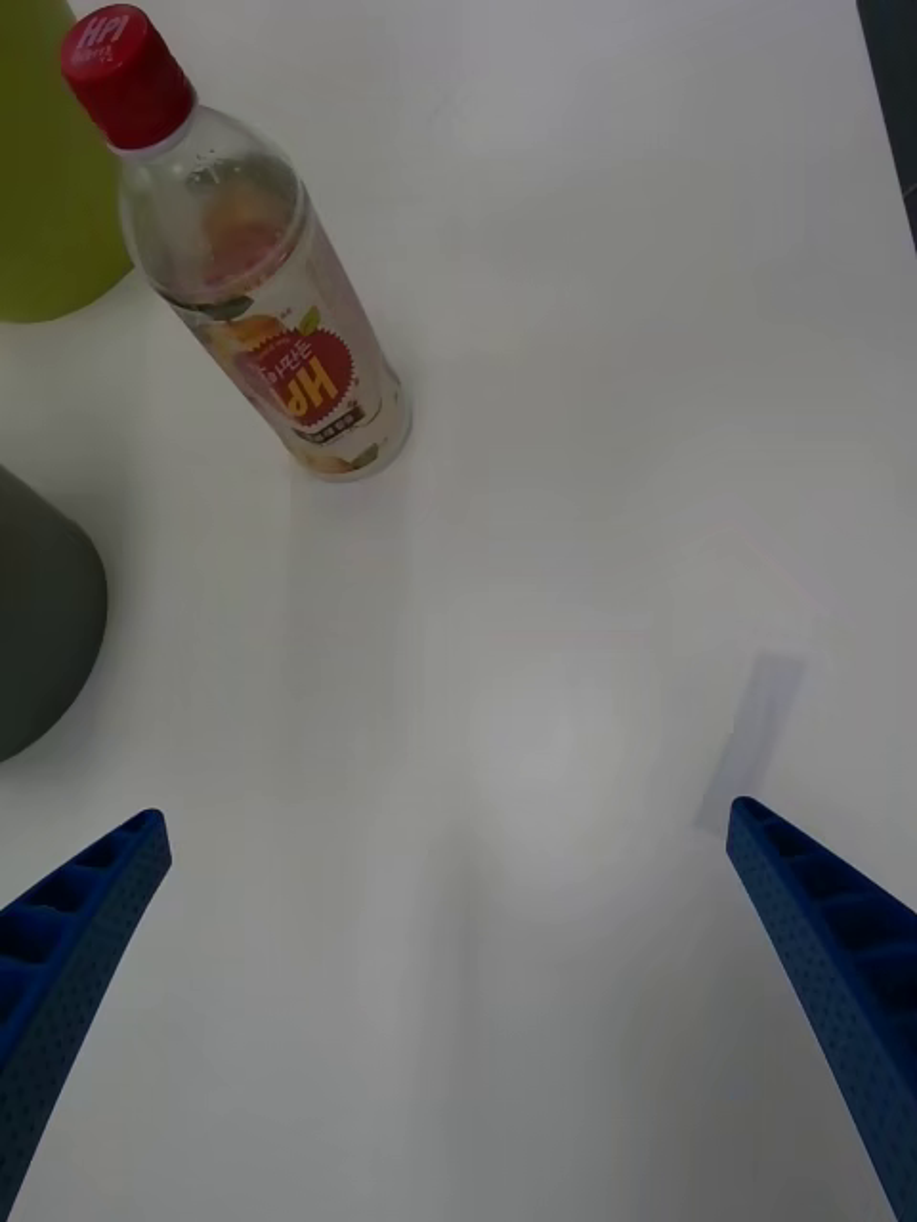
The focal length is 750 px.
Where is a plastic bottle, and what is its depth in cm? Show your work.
Pixel: (255, 270)
Edges: (161, 296), (304, 189)
Size in pixels = sqrt((304 - 161)**2 + (296 - 189)**2) = 179 px
Actual size ~ 6.5 cm
Depth = focal length * actual size / size in pixels = 750 * 6.5 / 179 = 27.2 cm
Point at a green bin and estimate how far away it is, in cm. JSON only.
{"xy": [44, 184], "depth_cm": 40.5}
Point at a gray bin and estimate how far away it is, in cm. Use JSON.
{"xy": [41, 611], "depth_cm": 35.2}
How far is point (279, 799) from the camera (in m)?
0.35
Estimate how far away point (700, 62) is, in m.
0.43
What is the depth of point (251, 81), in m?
0.50
